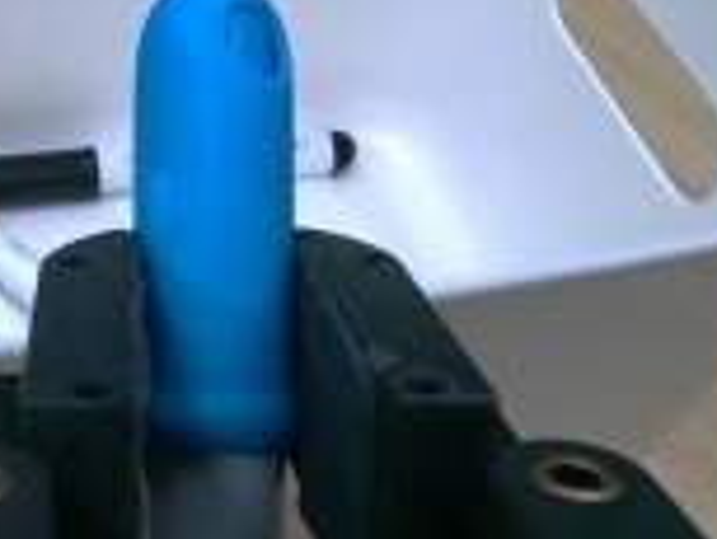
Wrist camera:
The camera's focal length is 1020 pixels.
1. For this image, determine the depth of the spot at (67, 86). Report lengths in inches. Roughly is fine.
13
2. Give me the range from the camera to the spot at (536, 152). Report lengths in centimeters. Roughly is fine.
31
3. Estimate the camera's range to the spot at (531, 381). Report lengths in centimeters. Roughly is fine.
19
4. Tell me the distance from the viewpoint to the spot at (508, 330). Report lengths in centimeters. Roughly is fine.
17
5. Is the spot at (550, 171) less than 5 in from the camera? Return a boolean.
False
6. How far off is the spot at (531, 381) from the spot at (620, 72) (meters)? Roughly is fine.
0.27
